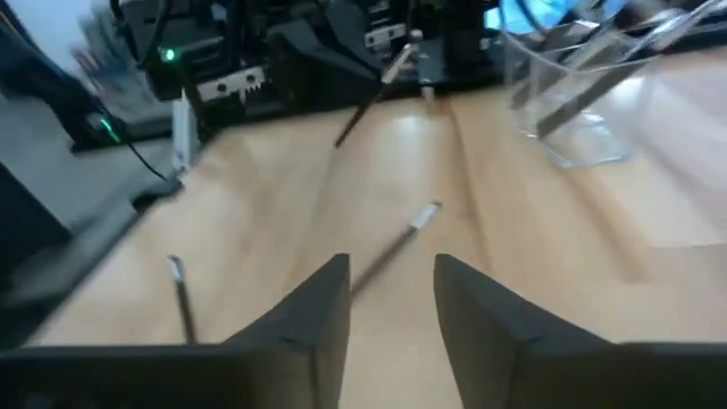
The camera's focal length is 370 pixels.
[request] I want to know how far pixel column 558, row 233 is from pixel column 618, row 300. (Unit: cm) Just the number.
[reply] 5.8
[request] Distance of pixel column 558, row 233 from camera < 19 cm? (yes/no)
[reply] No
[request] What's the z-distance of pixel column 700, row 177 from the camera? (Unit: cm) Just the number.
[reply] 25.7
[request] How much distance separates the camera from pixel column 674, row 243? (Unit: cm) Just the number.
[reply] 21.8
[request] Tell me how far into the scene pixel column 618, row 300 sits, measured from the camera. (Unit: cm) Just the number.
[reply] 19.7
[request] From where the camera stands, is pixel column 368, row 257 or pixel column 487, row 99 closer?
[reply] pixel column 368, row 257
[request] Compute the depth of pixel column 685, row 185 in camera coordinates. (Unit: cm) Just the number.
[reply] 25.4
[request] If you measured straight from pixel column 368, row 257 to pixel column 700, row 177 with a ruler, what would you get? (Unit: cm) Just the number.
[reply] 24.1
